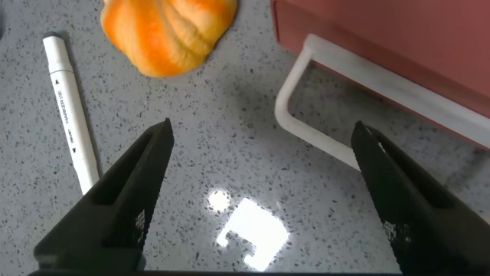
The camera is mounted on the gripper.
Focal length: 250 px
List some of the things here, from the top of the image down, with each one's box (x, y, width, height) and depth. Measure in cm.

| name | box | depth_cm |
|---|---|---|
| orange pumpkin | [101, 0, 136, 77] | 16.5 |
| red box | [271, 0, 219, 117] | 10.7 |
| white marker pen | [43, 32, 57, 163] | 21.5 |

